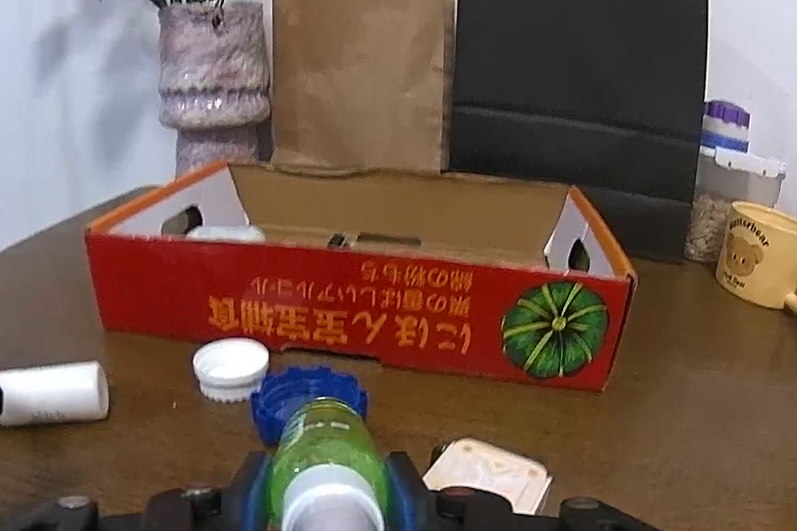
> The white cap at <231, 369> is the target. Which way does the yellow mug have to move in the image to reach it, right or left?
left
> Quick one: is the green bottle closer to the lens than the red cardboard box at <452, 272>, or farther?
closer
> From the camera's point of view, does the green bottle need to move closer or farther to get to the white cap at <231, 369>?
farther
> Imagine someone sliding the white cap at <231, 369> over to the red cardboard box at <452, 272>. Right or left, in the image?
right
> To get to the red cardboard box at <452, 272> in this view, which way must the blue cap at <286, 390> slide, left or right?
right
